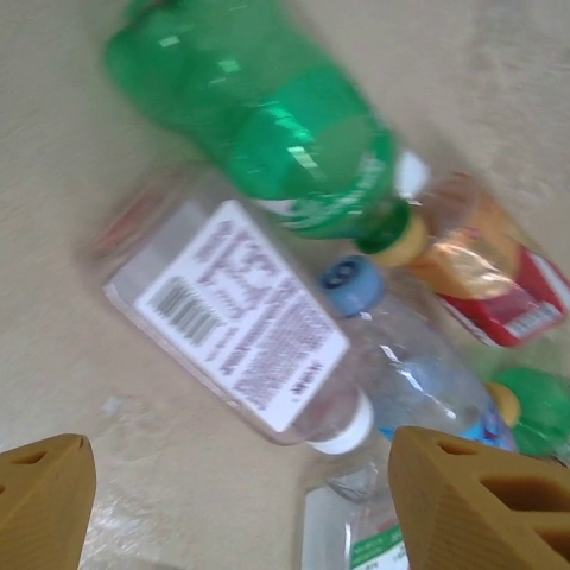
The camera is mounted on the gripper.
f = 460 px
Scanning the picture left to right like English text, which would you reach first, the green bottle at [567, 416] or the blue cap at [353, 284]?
the blue cap

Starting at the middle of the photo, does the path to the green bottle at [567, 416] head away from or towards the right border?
towards

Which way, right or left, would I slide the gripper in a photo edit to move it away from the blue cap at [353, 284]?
left

